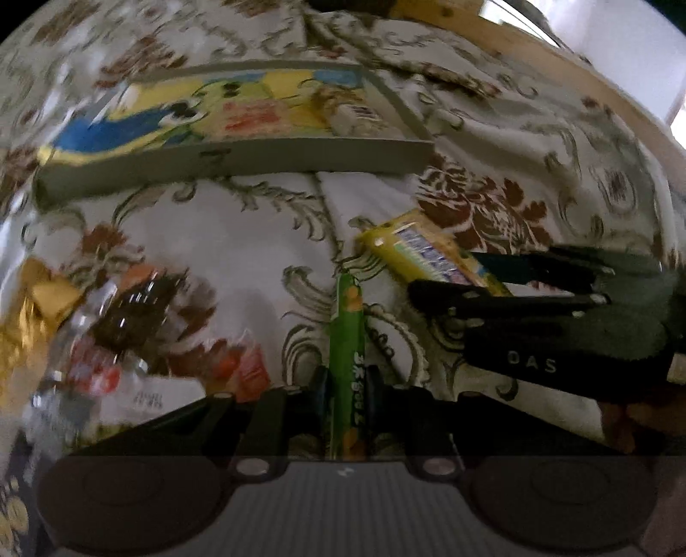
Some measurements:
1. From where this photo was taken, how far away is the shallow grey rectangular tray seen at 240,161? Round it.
In this image, the depth of the shallow grey rectangular tray seen at 240,161 is roughly 22 centimetres.
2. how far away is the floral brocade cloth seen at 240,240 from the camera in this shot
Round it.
The camera is separated from the floral brocade cloth seen at 240,240 by 20 centimetres.
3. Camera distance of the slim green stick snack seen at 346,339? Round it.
The distance from the camera to the slim green stick snack seen at 346,339 comes out to 15 centimetres.
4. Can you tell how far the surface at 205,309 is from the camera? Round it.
The camera depth at the surface at 205,309 is 17 centimetres.
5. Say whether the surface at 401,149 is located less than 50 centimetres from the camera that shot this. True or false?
True.
